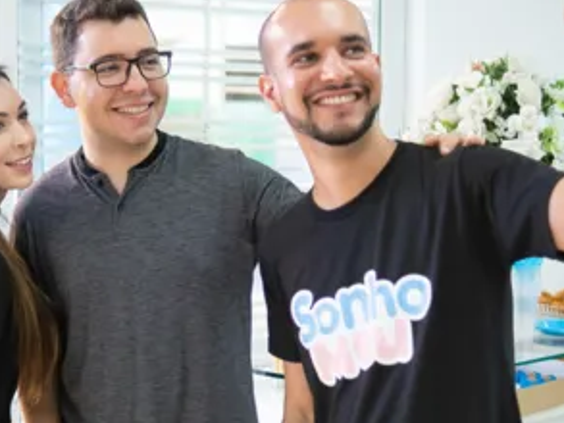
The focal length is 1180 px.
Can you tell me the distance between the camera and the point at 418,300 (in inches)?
61.3

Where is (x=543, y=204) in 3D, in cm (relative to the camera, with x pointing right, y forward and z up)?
(32, 146, 1)

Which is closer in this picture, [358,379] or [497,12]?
[358,379]

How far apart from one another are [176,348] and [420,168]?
2.12 feet

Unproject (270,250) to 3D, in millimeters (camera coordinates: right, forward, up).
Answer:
(-17, 1722, -57)

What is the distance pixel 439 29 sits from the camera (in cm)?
424

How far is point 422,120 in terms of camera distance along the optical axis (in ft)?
8.70

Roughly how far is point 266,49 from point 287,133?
215 cm

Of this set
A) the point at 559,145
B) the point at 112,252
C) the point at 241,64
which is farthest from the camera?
the point at 241,64

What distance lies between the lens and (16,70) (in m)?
3.13

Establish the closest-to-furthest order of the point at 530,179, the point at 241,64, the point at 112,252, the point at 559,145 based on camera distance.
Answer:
1. the point at 530,179
2. the point at 112,252
3. the point at 559,145
4. the point at 241,64

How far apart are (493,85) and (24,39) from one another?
4.30ft

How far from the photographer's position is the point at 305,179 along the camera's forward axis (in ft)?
13.0

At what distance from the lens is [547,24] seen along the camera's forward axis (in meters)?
4.56

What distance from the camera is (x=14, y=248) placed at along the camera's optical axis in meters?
2.14

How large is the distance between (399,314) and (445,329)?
63 millimetres

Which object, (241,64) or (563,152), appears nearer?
(563,152)

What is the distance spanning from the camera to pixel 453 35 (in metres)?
4.28

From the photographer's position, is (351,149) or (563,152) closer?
(351,149)

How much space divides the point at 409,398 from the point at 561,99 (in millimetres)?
1217

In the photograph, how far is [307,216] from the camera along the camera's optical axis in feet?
5.52

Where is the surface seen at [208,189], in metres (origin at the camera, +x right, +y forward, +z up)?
(-0.13, 2.14, 0.04)

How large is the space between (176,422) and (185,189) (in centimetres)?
42
